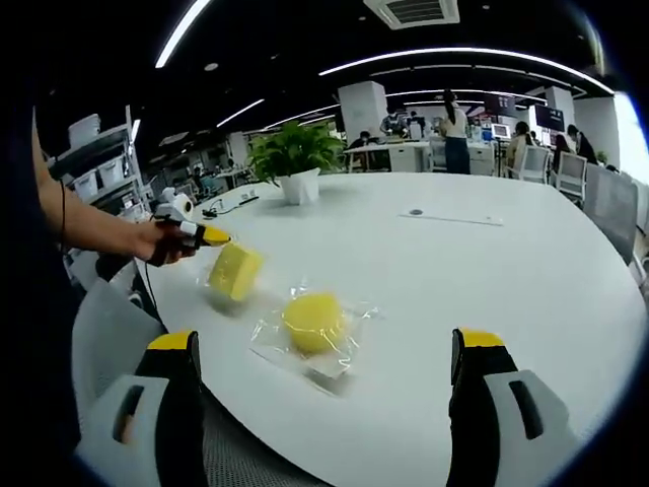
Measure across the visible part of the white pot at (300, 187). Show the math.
Physical span ≈ 13.4 cm
Edge pixels: (284, 192), (318, 184)
Span in pixels = √((318 − 284)² + (192 − 184)²) = 35 px
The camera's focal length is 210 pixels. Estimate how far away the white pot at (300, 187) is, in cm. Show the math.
Depth = focal length × physical span ÷ span in pixels = 210 × 13.4 ÷ 35 = 80.4 cm
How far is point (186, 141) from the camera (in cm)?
505.7
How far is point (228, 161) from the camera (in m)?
5.976
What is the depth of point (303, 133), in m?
0.697
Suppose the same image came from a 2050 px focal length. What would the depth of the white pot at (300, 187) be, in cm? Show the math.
Depth = focal length × physical span ÷ span in pixels = 2050 × 13.4 ÷ 35 = 784.9 cm
